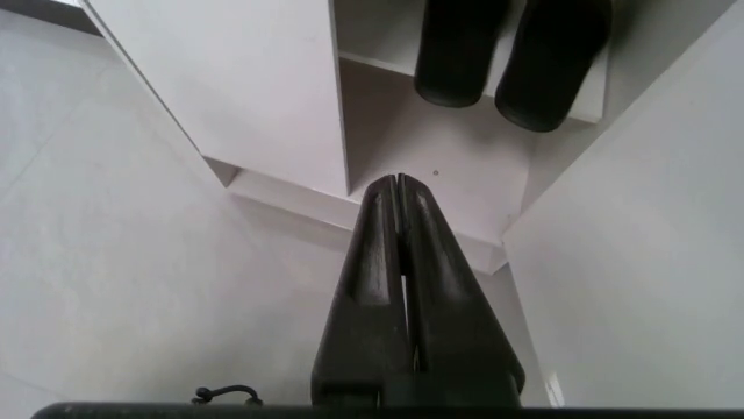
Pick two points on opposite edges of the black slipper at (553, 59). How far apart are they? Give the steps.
Actual size ~ 7.9 cm
Opposite edges: (514, 46), (587, 71)
Size in pixels = sqrt((587 - 514)**2 + (71 - 46)**2) = 77 px
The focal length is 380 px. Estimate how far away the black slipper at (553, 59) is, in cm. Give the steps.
Depth = focal length * actual size / size in pixels = 380 * 7.9 / 77 = 39.0 cm
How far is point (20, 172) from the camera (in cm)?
85.6
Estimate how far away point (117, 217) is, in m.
0.80
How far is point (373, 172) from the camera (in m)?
0.67
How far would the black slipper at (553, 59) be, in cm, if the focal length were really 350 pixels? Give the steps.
Depth = focal length * actual size / size in pixels = 350 * 7.9 / 77 = 35.9 cm
